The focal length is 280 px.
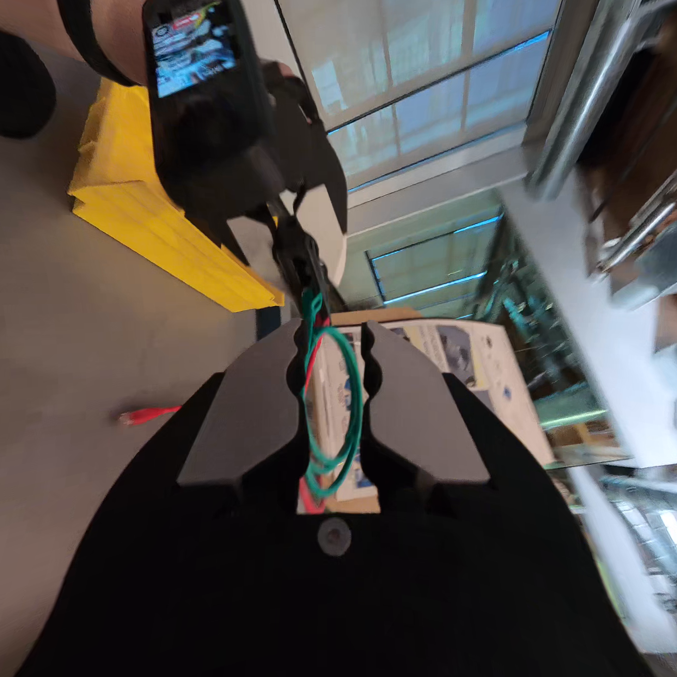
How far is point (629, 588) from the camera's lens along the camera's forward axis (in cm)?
275.8

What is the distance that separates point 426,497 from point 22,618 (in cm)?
31.6

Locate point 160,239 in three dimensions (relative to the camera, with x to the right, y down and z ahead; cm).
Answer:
(-21.3, -11.8, 33.9)

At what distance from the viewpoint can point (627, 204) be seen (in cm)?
270.8

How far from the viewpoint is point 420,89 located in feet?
8.43

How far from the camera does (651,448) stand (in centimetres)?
208.2

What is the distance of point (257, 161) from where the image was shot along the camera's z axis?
0.10 metres

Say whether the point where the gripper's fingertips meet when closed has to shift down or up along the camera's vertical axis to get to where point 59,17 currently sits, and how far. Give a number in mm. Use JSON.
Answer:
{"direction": "up", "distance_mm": 187}

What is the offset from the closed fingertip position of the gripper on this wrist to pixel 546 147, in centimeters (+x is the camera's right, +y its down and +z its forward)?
(190.4, -174.1, 245.5)

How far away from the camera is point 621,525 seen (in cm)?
289.3

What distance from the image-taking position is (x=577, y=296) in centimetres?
257.7

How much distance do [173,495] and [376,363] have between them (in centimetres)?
6.7

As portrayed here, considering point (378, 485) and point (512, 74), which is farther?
point (512, 74)

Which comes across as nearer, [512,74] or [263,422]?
[263,422]

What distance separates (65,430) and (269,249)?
9.36 inches

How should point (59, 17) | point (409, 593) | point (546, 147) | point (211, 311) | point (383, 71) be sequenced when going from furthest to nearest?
point (546, 147)
point (383, 71)
point (211, 311)
point (59, 17)
point (409, 593)

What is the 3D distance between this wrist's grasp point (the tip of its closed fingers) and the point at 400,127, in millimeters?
3490

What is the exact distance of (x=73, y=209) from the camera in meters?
0.29

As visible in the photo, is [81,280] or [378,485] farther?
[81,280]

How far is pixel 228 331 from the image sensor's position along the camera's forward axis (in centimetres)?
50.5

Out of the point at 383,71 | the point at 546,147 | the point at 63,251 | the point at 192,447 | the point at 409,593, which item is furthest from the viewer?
the point at 546,147

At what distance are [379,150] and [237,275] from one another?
3.30 m

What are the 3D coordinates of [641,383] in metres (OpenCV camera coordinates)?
(2.378, 0.353, 2.229)

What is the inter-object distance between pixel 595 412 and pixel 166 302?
4309mm

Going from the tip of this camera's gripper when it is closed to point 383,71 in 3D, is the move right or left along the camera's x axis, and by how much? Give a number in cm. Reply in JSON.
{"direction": "right", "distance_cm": 38.7}

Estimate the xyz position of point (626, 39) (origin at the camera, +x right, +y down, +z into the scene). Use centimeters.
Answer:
(180.7, -187.8, 178.5)

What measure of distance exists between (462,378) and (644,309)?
3.02 meters
